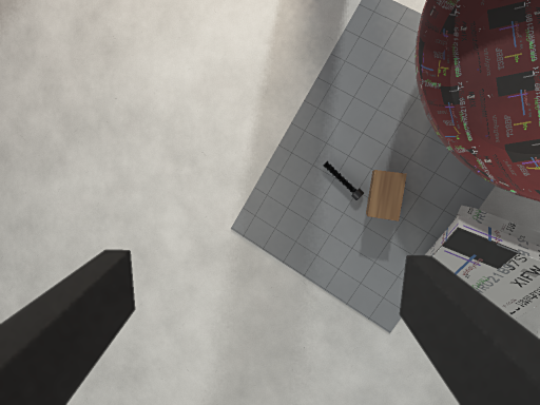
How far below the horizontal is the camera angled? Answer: 76 deg
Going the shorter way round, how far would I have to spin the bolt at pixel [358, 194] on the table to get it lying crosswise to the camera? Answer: 44 deg
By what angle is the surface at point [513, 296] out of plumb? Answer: 49 deg
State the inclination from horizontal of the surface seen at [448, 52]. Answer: 45 deg
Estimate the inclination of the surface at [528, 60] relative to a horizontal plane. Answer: 0 deg
